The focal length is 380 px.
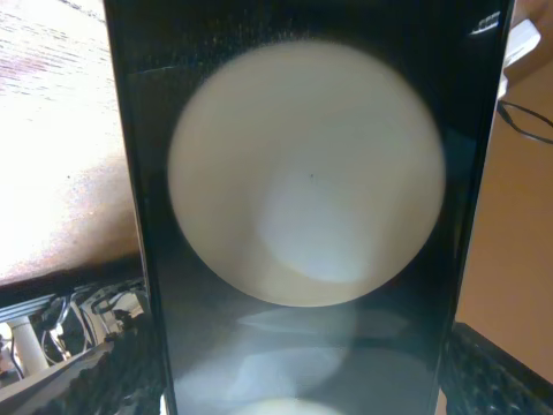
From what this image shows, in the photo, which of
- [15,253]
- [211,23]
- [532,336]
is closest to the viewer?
[211,23]

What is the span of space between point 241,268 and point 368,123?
0.136ft

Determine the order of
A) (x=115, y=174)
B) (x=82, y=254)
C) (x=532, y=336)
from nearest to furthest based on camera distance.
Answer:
(x=115, y=174), (x=82, y=254), (x=532, y=336)

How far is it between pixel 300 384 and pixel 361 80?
7.5 centimetres

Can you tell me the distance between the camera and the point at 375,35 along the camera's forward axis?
0.07 metres

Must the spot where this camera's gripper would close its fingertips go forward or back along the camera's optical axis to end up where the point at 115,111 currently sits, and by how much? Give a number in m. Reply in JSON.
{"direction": "forward", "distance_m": 0.127}

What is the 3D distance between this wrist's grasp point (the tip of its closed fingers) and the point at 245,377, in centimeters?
1.8

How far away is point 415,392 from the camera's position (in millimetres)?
94

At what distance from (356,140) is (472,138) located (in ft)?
0.08

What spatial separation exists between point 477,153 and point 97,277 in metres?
0.49

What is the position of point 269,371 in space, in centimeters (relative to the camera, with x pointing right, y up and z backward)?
(-0.2, -4.2, -9.5)

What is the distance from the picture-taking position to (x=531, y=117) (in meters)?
0.73

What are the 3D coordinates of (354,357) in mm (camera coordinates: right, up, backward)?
(20, -38, -92)

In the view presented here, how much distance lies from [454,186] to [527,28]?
1.538 feet

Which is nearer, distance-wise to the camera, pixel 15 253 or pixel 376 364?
pixel 376 364

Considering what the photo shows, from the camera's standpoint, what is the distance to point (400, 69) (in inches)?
2.72

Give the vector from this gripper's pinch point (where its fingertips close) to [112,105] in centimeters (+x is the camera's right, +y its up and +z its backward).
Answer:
(-9.8, 9.0, -12.0)

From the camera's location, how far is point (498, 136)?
0.77 m

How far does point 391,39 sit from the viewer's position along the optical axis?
0.07 metres

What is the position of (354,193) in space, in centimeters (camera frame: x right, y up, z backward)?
(1.6, 0.3, -7.7)

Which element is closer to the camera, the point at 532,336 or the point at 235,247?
the point at 235,247

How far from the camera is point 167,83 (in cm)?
7.3

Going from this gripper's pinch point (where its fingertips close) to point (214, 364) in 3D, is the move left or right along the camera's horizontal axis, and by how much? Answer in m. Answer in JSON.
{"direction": "left", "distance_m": 0.023}

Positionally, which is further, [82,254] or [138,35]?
[82,254]

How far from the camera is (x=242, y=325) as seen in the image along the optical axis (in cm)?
9.1

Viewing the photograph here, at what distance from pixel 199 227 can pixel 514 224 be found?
84.4cm

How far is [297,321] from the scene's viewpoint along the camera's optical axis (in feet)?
0.29
